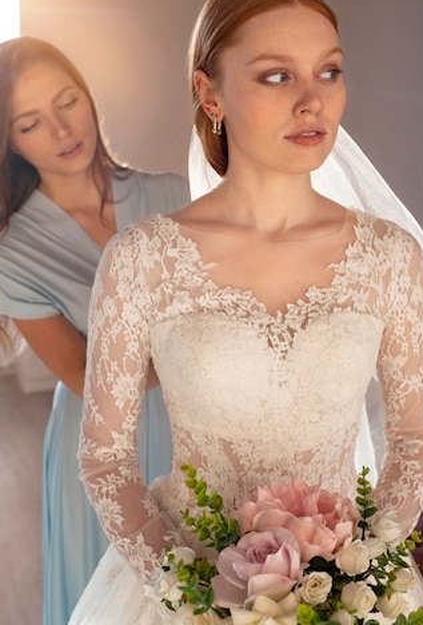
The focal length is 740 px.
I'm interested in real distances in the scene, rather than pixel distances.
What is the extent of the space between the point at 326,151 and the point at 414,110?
81.6 inches

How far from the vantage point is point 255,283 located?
45.9 inches

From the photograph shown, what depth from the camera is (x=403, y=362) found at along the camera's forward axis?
1.20m

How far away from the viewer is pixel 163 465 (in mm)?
1718

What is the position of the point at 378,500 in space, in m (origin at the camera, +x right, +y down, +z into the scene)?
(0.27, 0.31, 1.19)

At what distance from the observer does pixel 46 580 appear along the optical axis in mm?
1771

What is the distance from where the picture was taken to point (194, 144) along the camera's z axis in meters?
1.44

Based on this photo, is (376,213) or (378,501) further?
(376,213)

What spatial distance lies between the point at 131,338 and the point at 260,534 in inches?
16.6

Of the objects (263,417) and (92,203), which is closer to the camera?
(263,417)

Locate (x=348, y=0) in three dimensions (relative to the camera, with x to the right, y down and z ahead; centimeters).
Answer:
(61, -139, 327)

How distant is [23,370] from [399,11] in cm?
290

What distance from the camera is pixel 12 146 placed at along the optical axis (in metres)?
1.53

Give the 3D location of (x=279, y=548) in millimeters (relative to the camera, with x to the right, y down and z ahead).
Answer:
(77, 266, 828)

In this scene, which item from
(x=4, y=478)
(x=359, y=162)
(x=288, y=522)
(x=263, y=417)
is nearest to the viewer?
(x=288, y=522)

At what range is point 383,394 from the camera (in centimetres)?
126

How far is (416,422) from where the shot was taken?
122 cm

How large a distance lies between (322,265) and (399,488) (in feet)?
1.26

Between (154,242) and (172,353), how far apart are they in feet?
0.60

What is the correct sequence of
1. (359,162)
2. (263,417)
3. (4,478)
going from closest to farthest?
(263,417) → (359,162) → (4,478)

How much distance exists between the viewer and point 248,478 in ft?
3.83

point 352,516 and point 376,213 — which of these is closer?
point 352,516

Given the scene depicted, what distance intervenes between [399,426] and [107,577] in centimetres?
60
